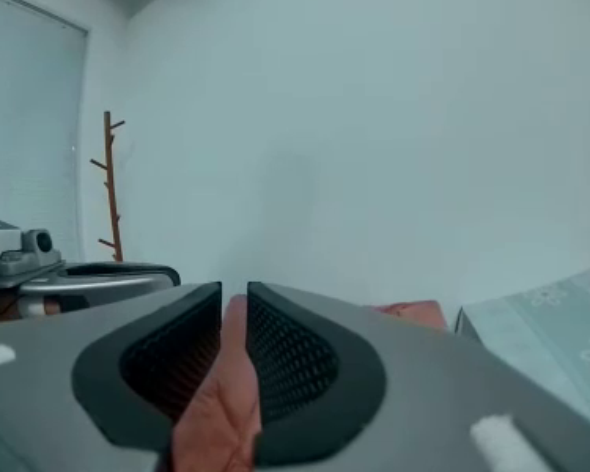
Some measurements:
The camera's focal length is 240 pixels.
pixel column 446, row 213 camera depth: 0.782 m
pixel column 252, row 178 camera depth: 0.931 m
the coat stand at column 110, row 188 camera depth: 0.968 m
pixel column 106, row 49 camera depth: 0.924 m
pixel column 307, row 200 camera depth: 0.892 m
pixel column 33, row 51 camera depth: 0.516 m
